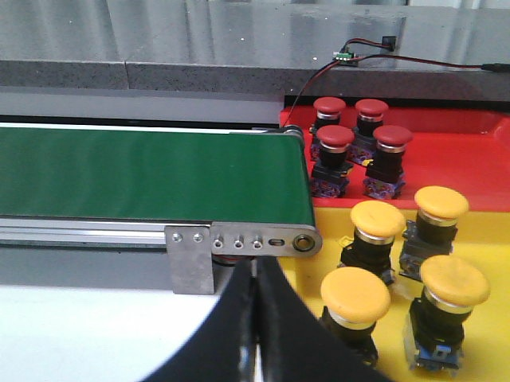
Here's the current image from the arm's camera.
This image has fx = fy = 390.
1. Quick check: how far is the yellow button seen at x=353, y=292 from the yellow tray seen at x=482, y=242?
(A) 22.1 cm
(B) 11.6 cm
(C) 6.1 cm
A
2. How broad is the yellow button seen at x=353, y=292?
(A) 7.7 cm
(B) 3.7 cm
B
3. How far does the camera sit from the yellow tray?
(A) 37.2 cm
(B) 89.4 cm
(C) 57.7 cm
(D) 138.5 cm
A
